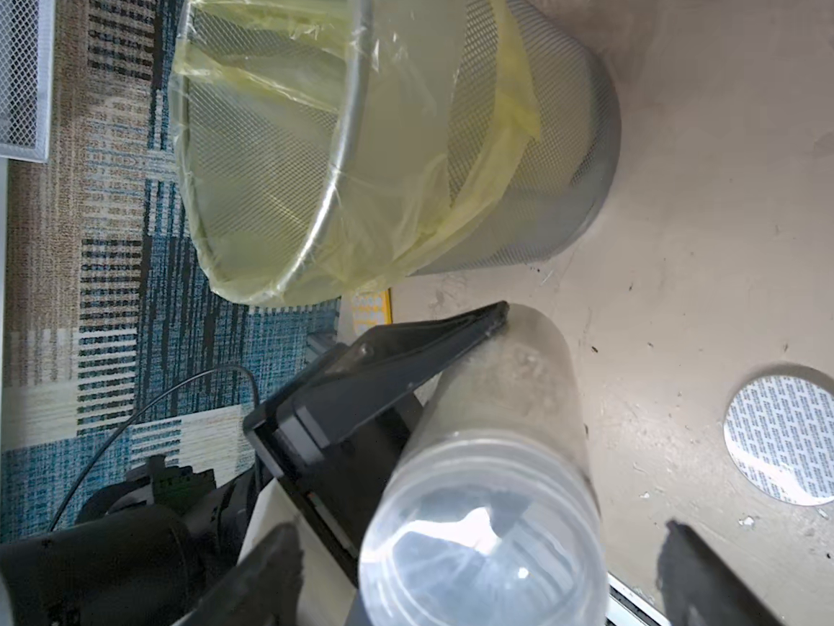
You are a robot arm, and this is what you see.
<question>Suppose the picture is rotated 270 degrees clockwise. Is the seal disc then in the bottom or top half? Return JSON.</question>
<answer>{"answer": "top"}</answer>
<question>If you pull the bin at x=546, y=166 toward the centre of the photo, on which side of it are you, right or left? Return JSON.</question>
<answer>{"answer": "left"}</answer>
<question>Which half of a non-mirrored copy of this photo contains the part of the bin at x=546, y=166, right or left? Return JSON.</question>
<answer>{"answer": "right"}</answer>
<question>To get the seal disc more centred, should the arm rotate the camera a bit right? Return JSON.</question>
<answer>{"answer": "yes"}</answer>
